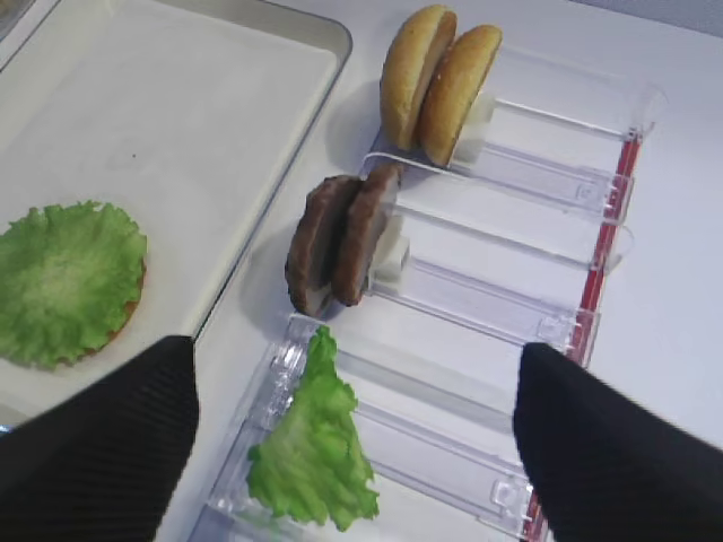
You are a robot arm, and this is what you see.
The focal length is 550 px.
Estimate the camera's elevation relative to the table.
353 millimetres
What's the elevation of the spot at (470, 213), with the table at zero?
0 millimetres
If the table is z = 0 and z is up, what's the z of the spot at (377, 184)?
99 millimetres
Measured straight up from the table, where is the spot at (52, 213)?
19 millimetres
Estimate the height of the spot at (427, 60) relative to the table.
92 millimetres
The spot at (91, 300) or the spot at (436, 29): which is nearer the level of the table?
the spot at (91, 300)
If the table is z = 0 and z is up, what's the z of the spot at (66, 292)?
19 millimetres
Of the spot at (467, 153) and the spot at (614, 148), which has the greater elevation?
the spot at (467, 153)
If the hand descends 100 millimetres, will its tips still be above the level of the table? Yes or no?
yes
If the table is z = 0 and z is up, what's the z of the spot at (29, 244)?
19 millimetres
